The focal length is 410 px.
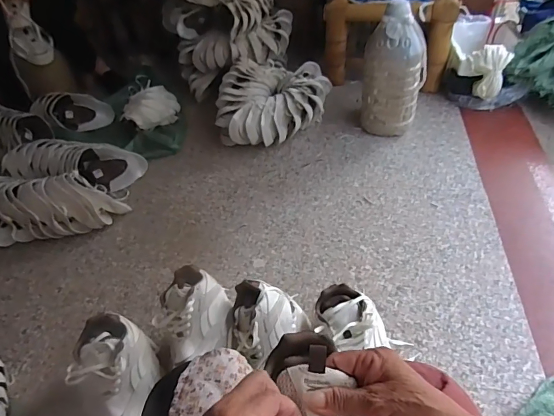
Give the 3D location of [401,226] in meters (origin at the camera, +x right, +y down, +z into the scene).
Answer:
(0.352, 0.055, 1.169)

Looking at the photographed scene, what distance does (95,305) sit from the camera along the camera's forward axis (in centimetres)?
104.1

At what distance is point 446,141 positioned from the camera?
1469mm

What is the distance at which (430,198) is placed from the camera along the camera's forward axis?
1.246m

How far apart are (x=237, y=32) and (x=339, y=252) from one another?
102.2 cm

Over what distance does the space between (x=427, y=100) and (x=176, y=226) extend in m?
1.108

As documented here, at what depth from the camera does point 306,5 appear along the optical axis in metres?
1.948

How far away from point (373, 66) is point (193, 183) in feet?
2.324

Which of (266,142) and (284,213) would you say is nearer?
(284,213)

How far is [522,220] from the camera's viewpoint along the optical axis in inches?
47.09

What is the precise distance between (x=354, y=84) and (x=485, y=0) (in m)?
0.922

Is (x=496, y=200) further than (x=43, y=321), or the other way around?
(x=496, y=200)

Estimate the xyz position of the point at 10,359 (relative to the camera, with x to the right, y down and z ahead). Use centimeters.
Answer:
(-63.9, 36.2, 94.7)

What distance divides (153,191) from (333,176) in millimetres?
599

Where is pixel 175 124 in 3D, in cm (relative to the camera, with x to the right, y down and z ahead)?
(-40.6, -33.2, 164.0)

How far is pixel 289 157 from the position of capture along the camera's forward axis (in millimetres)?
1452

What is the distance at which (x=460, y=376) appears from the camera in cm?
85.0

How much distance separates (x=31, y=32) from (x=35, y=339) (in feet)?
3.992

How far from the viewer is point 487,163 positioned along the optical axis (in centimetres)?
139.5

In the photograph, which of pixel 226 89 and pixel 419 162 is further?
pixel 226 89

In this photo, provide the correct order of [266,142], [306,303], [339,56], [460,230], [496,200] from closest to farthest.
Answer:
[306,303]
[460,230]
[496,200]
[266,142]
[339,56]

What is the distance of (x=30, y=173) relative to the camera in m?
1.338

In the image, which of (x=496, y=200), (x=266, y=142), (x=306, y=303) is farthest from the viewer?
(x=266, y=142)
